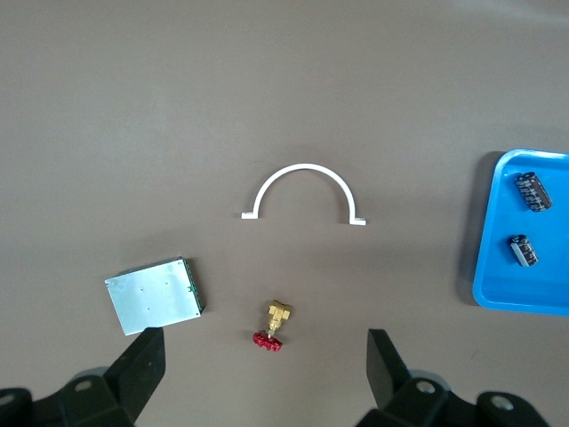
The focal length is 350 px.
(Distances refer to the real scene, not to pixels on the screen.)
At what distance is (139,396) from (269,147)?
463 millimetres

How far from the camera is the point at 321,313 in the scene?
595 mm

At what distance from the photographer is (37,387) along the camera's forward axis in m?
0.601

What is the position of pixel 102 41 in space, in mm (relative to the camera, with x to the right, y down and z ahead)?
(-284, -271, 526)

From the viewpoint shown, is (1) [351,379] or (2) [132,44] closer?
(2) [132,44]

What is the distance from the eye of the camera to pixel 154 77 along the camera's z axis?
0.535 metres

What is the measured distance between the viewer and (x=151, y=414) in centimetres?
61.4

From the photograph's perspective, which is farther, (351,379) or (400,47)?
(351,379)

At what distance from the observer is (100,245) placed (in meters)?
0.569

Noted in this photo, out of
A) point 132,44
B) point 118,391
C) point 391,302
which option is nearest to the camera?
point 118,391

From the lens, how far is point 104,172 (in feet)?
1.812

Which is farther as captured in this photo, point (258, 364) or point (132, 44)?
point (258, 364)

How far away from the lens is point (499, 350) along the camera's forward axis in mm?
613

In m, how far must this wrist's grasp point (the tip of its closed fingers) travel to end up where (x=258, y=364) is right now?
0.485

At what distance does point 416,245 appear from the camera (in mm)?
581

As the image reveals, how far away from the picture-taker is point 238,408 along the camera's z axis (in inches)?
24.30

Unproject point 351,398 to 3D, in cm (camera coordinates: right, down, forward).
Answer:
(11.6, 32.8, 61.9)

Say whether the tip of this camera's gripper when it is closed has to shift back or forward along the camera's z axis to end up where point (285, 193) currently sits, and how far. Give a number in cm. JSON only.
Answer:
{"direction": "forward", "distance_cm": 39.9}

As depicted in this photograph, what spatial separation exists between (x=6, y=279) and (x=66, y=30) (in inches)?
16.33

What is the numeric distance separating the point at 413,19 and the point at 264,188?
0.351 metres

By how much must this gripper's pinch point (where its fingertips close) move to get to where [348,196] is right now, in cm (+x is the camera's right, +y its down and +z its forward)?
(10.7, -9.5, 37.7)

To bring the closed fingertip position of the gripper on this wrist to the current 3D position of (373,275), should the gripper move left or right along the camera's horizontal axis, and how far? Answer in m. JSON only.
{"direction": "right", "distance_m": 0.158}

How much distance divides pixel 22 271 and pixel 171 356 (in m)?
0.285

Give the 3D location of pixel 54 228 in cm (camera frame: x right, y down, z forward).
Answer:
(-38.4, 1.8, 56.3)

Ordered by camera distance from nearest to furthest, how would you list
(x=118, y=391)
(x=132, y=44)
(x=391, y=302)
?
(x=118, y=391) → (x=132, y=44) → (x=391, y=302)

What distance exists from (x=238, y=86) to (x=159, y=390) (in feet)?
1.771

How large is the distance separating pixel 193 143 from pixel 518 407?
1.744 ft
